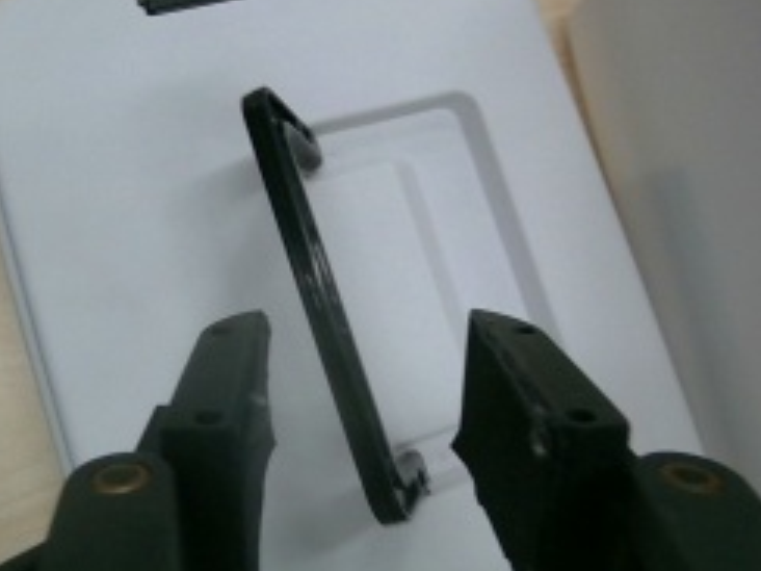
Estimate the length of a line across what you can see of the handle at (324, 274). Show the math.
Actual size ~ 10.3 cm
Opposite edges: (267, 90), (400, 519)
Size in the image = sqrt((400 - 267)**2 + (519 - 90)**2) = 449 px
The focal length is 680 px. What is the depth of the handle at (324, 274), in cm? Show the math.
Distance = focal length * actual size / size in the image = 680 * 10.3 / 449 = 15.6 cm
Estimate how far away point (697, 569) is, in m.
0.057
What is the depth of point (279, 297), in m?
0.186
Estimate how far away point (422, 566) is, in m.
0.181
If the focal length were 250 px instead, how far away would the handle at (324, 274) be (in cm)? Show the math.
Distance = focal length * actual size / size in the image = 250 * 10.3 / 449 = 5.7 cm
